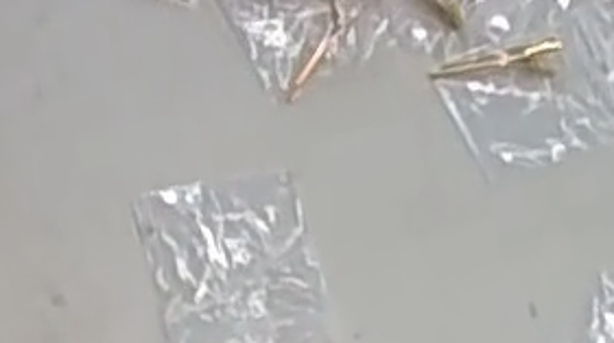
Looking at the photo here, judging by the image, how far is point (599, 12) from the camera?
0.450 metres

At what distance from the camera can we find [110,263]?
1.277ft

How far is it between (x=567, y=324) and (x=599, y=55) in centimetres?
10.3

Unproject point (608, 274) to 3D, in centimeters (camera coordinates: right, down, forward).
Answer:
(9.3, 3.2, 39.8)

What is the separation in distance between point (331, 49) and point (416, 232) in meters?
0.072

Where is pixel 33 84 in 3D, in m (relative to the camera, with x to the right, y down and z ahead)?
(-0.088, -0.028, 0.424)

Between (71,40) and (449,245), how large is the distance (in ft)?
0.471

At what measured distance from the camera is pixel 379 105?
0.430m

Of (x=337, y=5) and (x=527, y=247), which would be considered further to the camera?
(x=337, y=5)

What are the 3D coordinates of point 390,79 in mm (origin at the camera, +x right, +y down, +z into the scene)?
(28, -31, 435)

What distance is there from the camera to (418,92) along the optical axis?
43.4cm

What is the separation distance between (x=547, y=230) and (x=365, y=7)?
100 mm

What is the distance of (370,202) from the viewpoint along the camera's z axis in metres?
0.409

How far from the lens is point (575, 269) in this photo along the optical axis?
0.399 metres

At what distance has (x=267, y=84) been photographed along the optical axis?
1.411ft

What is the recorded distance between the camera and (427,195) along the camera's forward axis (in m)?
0.412

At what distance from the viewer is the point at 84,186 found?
15.84 inches

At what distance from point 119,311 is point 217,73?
0.301 ft

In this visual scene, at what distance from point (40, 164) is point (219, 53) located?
7.1cm

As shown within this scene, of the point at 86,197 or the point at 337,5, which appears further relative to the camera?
the point at 337,5
